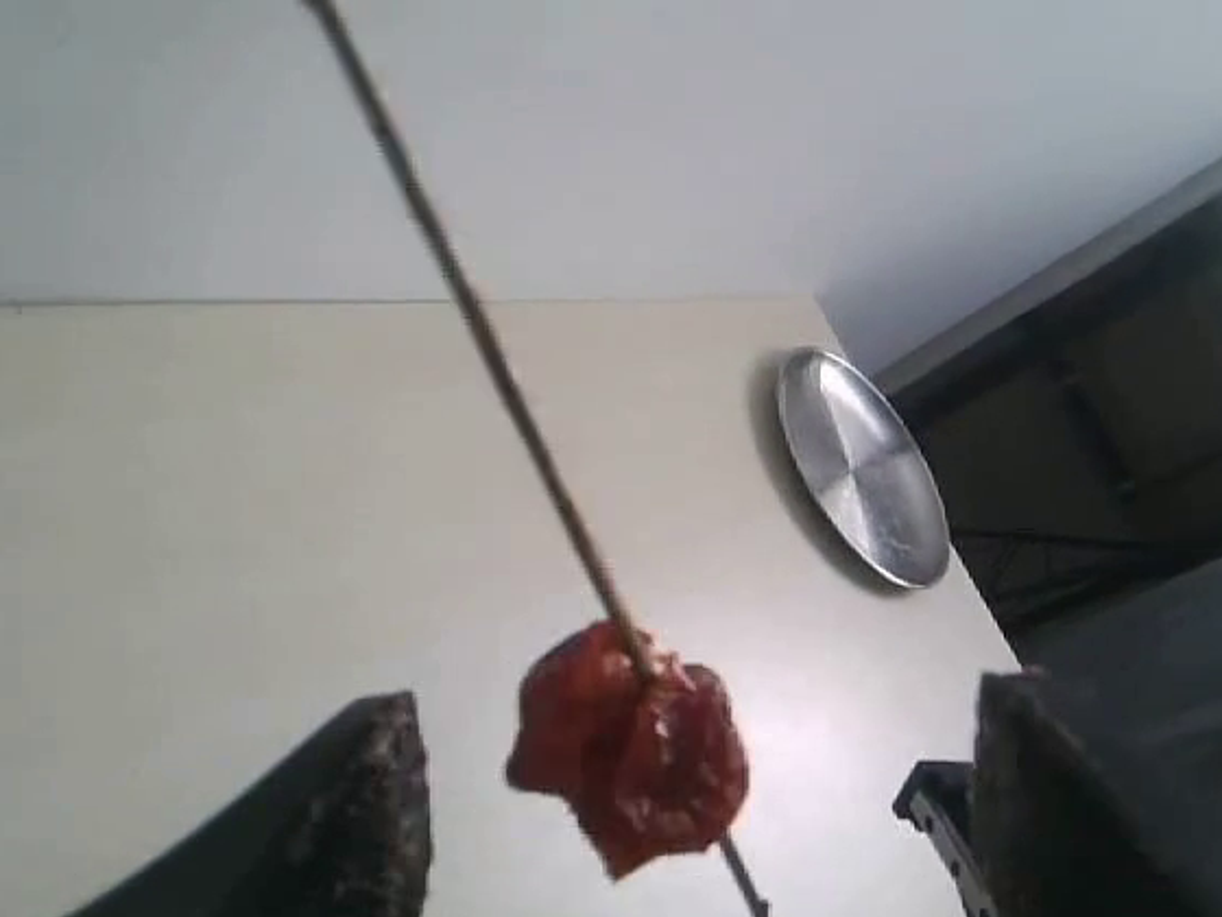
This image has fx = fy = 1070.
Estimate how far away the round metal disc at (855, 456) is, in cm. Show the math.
True size ~ 19.7 cm
Opposite edges: (794, 354), (931, 582)
Size in pixels = sqrt((931 - 794)**2 + (582 - 354)**2) = 266 px
Distance from the camera = focal length * true size / size in pixels = 1070 * 19.7 / 266 = 79.2 cm
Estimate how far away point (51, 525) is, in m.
0.35
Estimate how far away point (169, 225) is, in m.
0.38
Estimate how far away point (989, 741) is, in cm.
11.3
